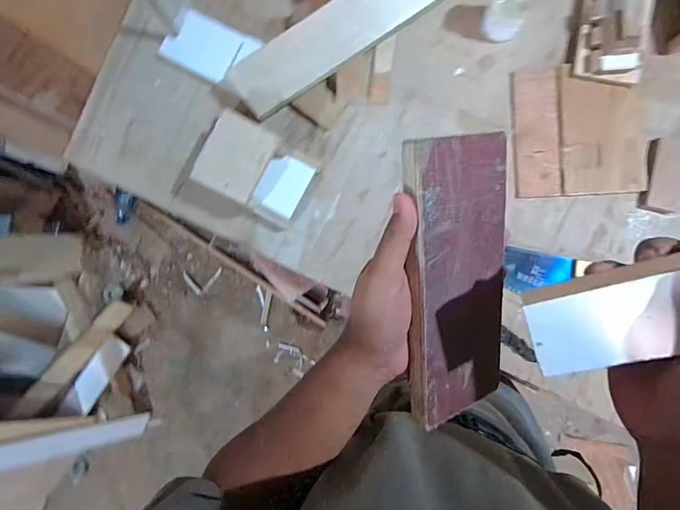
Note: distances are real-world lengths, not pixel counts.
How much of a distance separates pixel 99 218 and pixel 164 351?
1.927ft

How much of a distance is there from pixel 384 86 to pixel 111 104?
0.508 metres

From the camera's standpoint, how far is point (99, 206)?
156.3 centimetres

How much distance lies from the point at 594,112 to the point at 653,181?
14.8 centimetres

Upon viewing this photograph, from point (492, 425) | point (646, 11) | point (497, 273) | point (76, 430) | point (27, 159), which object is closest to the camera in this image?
point (497, 273)

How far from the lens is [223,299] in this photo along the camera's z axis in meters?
1.516

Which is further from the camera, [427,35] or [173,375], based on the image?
[173,375]

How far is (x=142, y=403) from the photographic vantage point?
1.579 m

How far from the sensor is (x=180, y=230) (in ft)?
4.922

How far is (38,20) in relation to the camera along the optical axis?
104.7 cm

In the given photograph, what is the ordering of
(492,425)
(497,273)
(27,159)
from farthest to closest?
(27,159), (492,425), (497,273)

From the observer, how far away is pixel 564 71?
657mm

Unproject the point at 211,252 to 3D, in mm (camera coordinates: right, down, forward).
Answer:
(-501, -8, 1508)

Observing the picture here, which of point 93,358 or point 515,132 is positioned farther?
point 93,358

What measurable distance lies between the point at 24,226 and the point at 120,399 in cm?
75.6

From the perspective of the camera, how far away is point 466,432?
0.413 meters

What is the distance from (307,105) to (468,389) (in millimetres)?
548

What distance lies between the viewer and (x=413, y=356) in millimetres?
294

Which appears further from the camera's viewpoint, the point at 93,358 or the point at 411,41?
the point at 93,358

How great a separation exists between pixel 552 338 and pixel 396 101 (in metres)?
0.568

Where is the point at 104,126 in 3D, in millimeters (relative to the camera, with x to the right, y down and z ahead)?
(-440, -240, 723)

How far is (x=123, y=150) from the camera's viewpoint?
28.42 inches

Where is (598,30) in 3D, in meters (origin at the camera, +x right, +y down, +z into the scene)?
(0.417, -0.362, 0.624)
